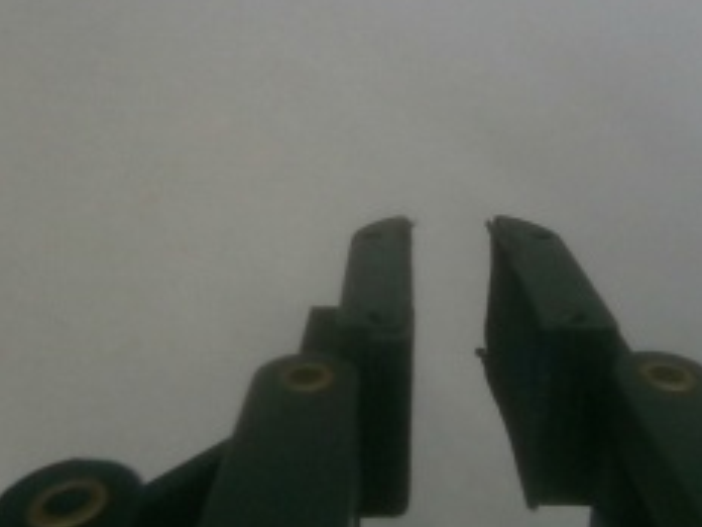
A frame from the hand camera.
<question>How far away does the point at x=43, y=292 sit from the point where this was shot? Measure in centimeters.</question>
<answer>17.1 cm or so.</answer>
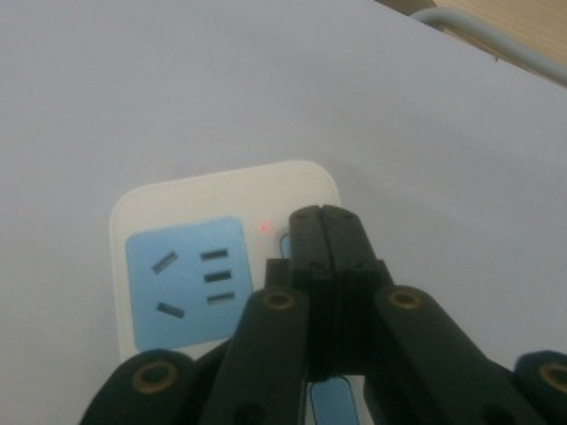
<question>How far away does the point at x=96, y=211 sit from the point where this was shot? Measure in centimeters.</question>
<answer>14.5 cm or so.</answer>
